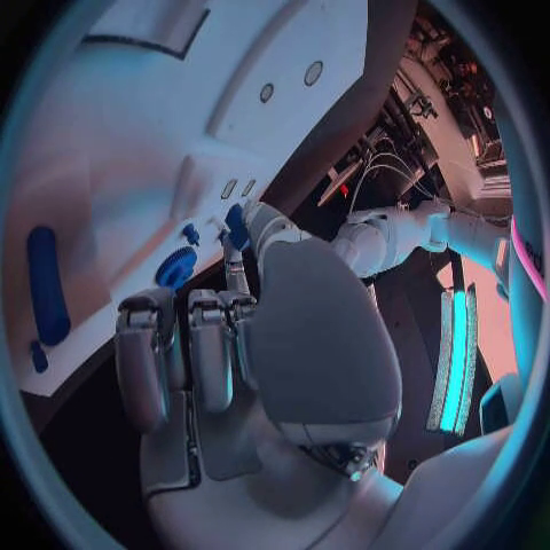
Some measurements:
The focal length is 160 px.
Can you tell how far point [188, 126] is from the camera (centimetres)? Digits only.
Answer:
7.2
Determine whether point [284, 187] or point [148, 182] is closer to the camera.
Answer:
point [148, 182]
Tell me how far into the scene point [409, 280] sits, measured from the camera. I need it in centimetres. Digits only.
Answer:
173.3
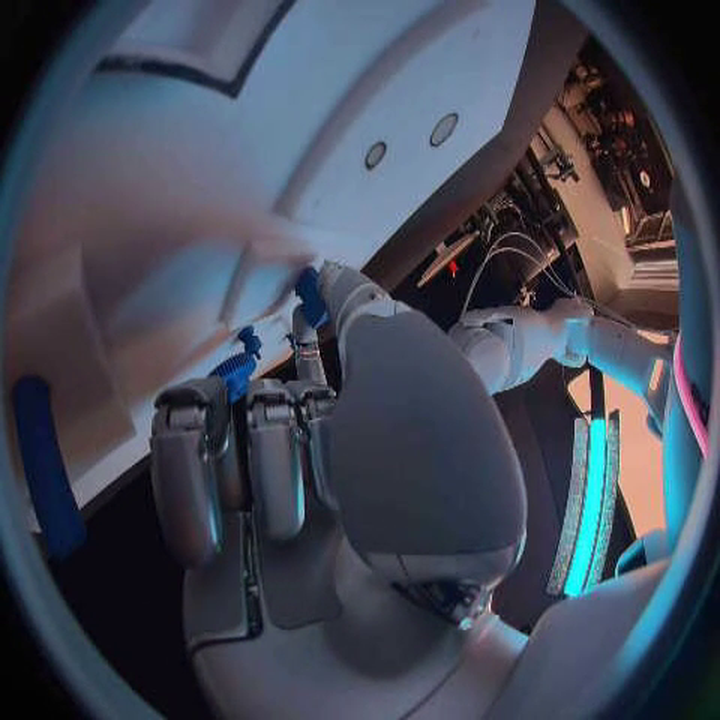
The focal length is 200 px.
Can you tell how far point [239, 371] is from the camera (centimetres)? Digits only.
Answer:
16.4
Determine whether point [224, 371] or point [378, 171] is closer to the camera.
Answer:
point [378, 171]
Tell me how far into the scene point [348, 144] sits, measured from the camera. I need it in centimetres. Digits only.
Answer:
6.4
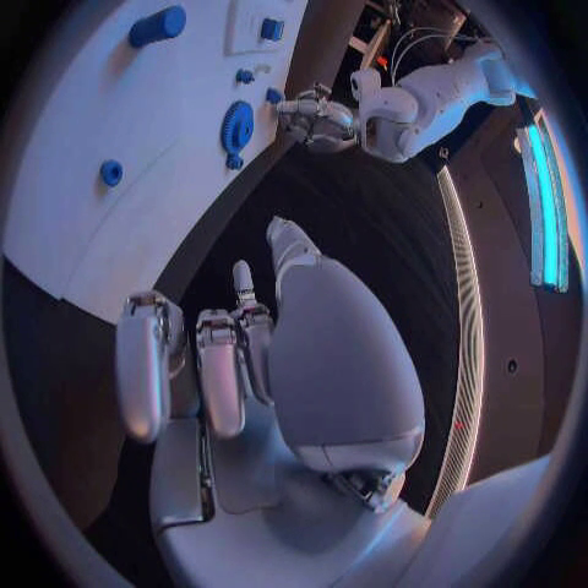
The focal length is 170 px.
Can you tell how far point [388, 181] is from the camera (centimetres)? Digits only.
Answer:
101.2
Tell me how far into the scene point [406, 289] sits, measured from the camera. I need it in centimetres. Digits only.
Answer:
82.0
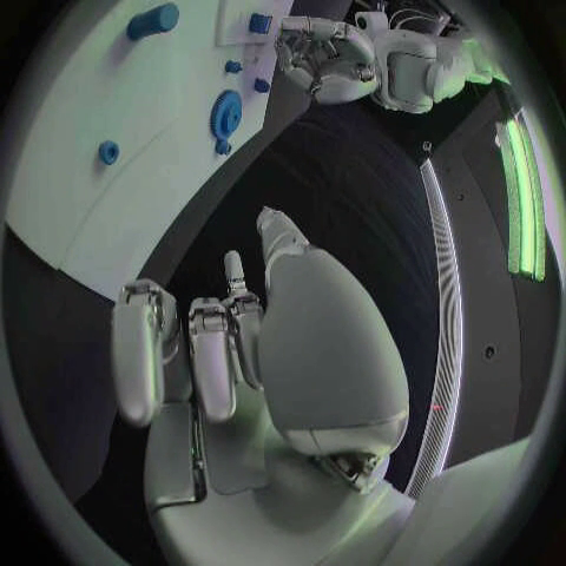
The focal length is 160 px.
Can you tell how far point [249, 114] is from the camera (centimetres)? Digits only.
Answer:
24.1
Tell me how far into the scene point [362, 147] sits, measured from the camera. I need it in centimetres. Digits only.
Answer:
108.7
